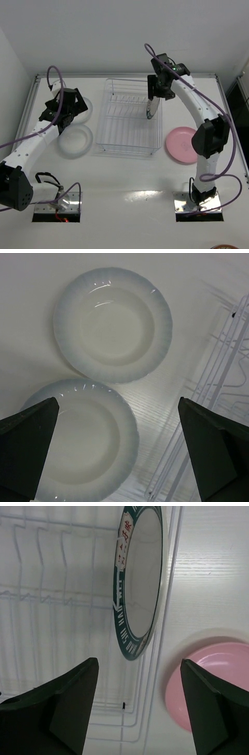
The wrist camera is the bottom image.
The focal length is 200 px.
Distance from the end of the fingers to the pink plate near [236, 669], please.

About 11.1 in

